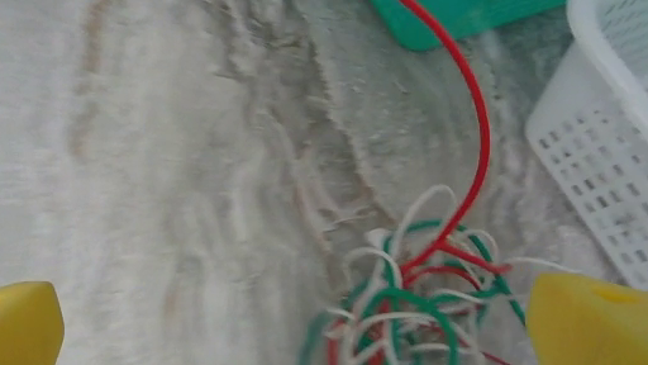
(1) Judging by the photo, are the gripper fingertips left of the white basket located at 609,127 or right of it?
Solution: Left.
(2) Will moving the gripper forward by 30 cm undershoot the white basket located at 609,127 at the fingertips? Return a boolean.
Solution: False
